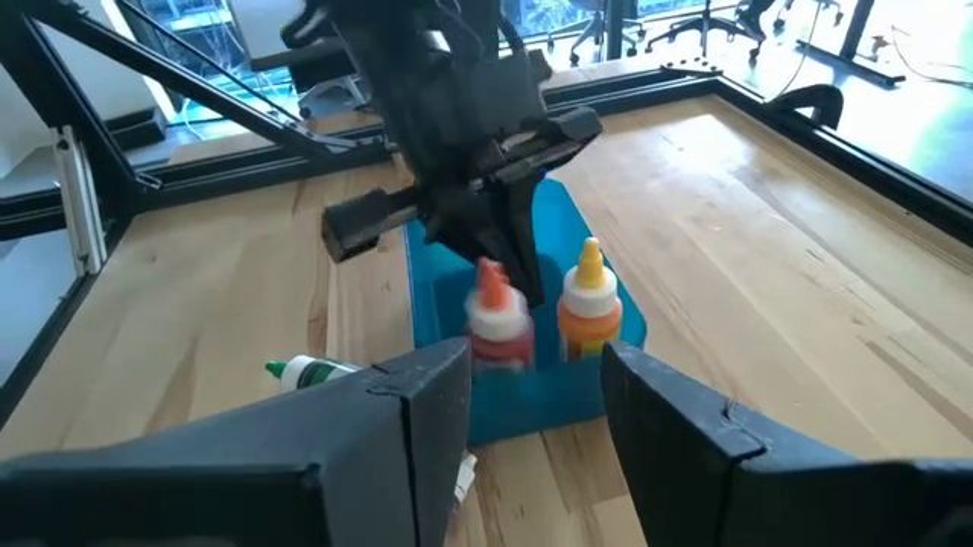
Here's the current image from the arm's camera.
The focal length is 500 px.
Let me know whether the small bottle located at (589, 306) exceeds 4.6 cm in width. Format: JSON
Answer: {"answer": false}
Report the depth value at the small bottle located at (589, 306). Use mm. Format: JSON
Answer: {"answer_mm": 250}
